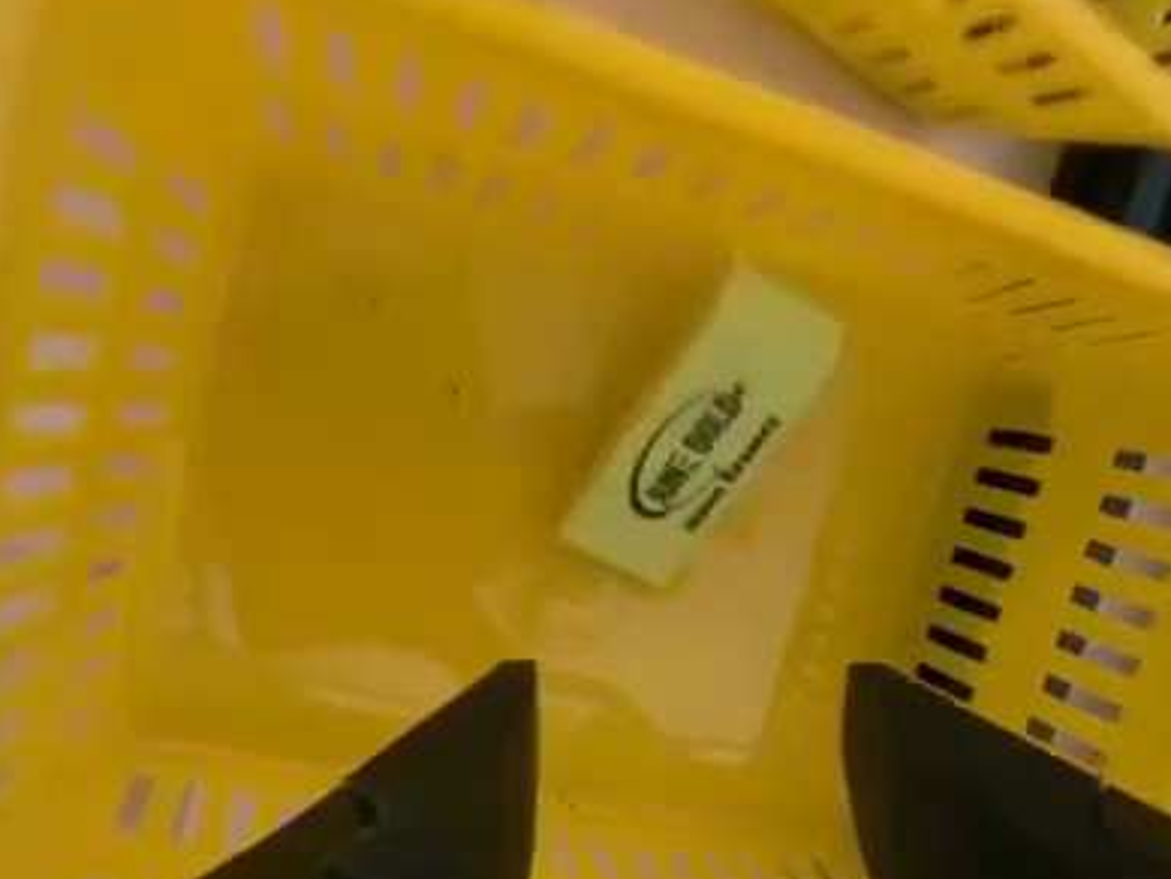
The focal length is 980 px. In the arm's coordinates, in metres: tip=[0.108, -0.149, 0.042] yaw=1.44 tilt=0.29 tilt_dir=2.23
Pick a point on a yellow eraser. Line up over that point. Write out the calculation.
Yellow eraser: at (702, 428)
Spot straight below the gripper: (611, 599)
Error right in the image ≈ 0.010 m
Error up in the image ≈ 0.029 m
Image right, in the arm's axes = (cos(yaw), sin(yaw)) = (cos(1.44), sin(1.44)) = (0.130, 0.991)
Image up, in the arm's axes = (-sin(yaw), cos(yaw)) = (-0.991, 0.130)
Move = error right * image right + error up * image up = 0.010 * (0.130, 0.991) + 0.029 * (-0.991, 0.130) = (-0.027, 0.014) m
Target = tip + move = (0.108, -0.149) + (-0.027, 0.014) = (0.081, -0.135) m
Length of the move = sqrt((-0.027)^2 + 0.014^2) = 0.030 m
Already lined up (within 0.02 m)? 0.030 >= 0.02, so no
